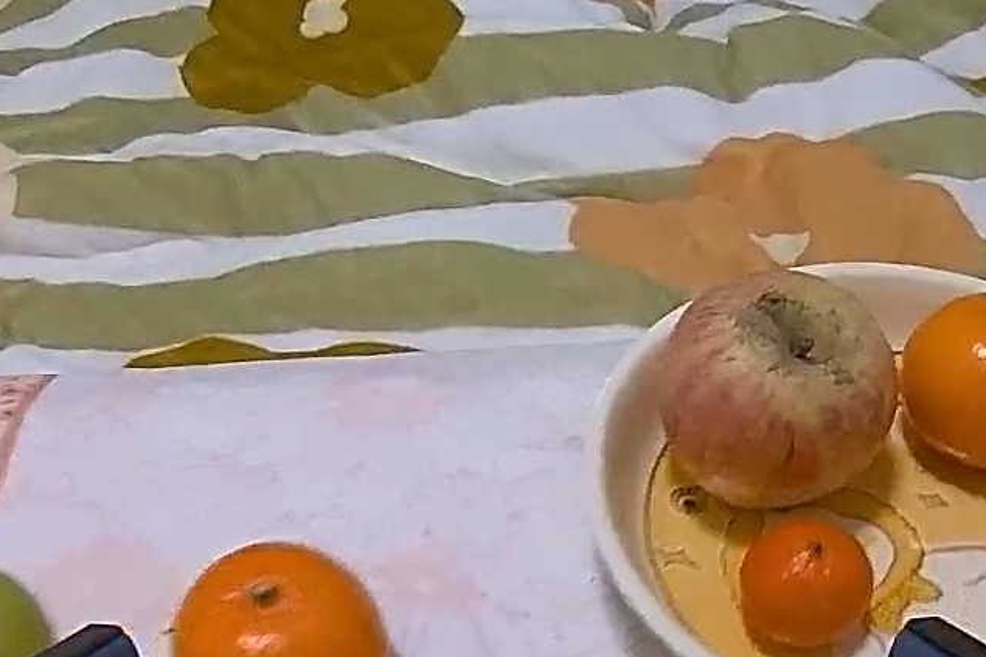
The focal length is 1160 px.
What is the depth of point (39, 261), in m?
0.81
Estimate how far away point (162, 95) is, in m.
0.96
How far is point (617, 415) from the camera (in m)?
0.35
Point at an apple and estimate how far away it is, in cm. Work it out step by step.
Location: (777, 389)
Endpoints: (659, 411), (894, 368)
Apparent span = √((894 - 659)² + (411 - 368)²) = 239 px
Physical span ≈ 7.0 cm
Depth = focal length × physical span / apparent span = 1160 × 7.0 / 239 = 34.0 cm
